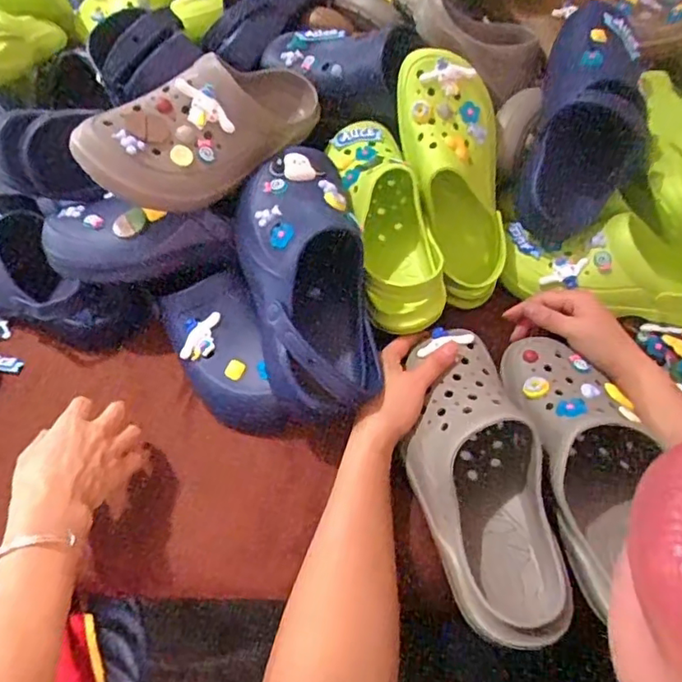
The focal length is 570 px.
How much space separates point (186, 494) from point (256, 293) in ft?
0.667

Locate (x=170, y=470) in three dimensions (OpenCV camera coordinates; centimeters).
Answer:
(-16.4, 12.5, 56.9)

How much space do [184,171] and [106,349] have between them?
0.240 m

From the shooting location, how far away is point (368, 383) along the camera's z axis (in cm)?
52.8

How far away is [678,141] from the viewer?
0.642 metres

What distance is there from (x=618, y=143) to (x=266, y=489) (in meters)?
0.552

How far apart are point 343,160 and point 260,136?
0.445 ft

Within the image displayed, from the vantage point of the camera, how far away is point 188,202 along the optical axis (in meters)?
0.556

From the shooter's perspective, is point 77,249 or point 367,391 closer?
point 367,391

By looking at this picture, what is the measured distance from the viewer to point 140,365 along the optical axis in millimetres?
661

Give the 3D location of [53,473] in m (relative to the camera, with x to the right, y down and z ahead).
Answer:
(-0.210, 0.096, 0.435)

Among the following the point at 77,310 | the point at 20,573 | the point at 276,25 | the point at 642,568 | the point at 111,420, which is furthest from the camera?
the point at 276,25

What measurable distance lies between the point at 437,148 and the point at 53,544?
0.504 m

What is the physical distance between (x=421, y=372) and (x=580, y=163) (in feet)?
1.146

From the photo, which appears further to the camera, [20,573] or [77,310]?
[77,310]

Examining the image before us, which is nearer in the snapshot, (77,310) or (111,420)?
(111,420)

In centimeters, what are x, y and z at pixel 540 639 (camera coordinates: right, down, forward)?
(14.2, 21.1, 40.5)

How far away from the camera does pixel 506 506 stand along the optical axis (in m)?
0.491

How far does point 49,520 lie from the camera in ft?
1.326

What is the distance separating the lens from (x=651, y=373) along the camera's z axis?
0.548m

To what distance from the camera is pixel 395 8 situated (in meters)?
0.835

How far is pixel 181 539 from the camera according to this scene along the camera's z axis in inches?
21.24

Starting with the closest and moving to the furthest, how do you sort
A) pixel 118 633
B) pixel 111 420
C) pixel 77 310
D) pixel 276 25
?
pixel 111 420, pixel 118 633, pixel 77 310, pixel 276 25
